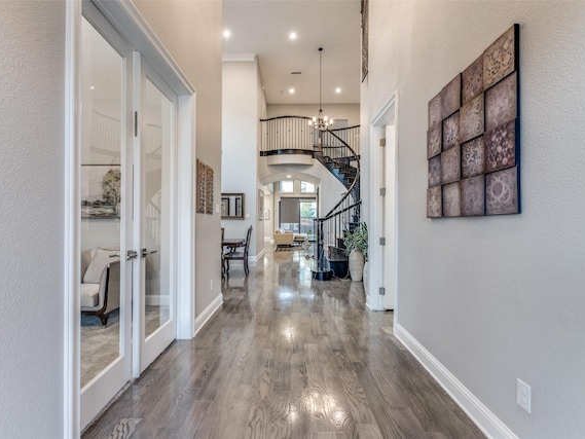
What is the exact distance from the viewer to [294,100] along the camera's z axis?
11426 millimetres

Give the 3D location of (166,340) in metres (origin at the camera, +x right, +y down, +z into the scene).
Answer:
(-1.08, 1.03, 2.74)

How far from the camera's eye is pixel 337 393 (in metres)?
2.11

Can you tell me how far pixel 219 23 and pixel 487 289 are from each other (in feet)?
13.3

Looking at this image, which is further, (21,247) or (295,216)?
(295,216)

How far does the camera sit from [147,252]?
245 cm

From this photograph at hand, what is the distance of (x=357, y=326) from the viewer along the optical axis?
3.47 m

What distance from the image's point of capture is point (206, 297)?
3.58 metres

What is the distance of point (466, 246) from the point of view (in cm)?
196

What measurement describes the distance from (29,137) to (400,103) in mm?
2884

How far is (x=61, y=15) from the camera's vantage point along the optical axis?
1316 millimetres

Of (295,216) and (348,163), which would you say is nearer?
(348,163)

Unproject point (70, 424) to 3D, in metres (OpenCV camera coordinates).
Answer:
(-0.98, 0.90, 1.41)

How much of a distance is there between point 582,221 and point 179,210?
2.73 metres

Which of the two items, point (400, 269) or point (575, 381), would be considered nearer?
point (575, 381)

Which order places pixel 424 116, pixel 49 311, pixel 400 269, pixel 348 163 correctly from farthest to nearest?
pixel 348 163 → pixel 400 269 → pixel 424 116 → pixel 49 311

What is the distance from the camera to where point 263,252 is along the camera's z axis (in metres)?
10.4

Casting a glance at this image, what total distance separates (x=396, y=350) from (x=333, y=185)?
7139 mm

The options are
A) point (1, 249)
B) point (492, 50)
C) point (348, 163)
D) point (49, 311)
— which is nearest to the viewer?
point (1, 249)

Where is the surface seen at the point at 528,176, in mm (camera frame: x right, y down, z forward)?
(1038, -190, 1453)

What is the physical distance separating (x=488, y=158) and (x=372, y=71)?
2.89 metres

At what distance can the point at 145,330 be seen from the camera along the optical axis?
2.42 m

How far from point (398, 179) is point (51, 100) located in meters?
2.74
